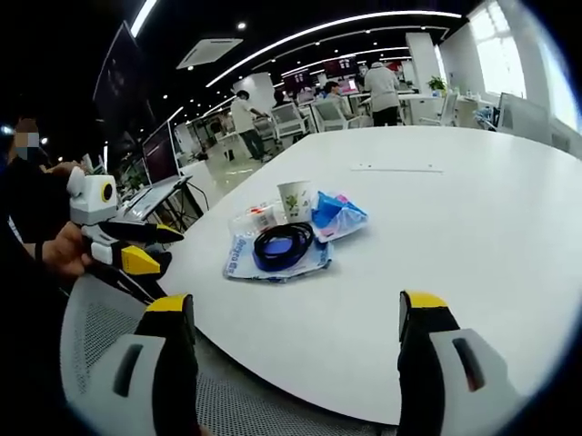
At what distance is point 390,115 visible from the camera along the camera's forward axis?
208.6 cm

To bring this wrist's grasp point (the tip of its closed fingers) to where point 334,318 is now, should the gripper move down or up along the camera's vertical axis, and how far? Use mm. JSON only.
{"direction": "down", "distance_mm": 81}

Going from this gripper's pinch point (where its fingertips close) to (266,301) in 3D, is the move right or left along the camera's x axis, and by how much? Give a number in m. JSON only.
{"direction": "left", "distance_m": 0.053}

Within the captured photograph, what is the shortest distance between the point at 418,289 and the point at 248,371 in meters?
0.255

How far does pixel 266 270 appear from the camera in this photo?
326 millimetres

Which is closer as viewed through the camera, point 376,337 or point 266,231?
point 376,337

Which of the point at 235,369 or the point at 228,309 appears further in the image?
the point at 228,309

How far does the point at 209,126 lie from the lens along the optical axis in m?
4.963

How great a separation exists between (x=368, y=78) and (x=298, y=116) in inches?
47.97

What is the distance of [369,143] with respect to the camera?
734mm

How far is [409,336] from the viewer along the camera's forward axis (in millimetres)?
61

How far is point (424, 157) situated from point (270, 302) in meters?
0.604

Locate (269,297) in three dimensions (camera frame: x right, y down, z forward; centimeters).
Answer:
(-3.8, 13.1, 28.1)

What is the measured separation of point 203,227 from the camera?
0.555 metres

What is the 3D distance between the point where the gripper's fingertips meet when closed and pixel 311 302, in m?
0.146

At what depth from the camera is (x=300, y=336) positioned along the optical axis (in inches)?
8.40

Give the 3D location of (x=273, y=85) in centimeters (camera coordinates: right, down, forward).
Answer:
(-62.9, -393.3, 492.8)

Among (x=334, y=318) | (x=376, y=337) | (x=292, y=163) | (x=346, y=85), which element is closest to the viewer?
(x=376, y=337)

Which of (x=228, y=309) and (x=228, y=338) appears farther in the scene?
(x=228, y=309)

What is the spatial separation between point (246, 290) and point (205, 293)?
9.3 cm

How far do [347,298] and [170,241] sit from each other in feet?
0.900

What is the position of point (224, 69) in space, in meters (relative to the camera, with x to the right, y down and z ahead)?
(-1.835, -3.822, 3.769)

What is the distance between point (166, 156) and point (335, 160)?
64.9 centimetres

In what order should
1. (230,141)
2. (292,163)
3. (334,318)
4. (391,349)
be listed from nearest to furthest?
(391,349), (334,318), (292,163), (230,141)

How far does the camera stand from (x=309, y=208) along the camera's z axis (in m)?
0.386

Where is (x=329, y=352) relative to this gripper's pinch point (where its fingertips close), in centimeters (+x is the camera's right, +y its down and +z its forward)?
(3.1, 11.0, 5.6)

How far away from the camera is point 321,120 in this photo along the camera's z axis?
8.188 ft
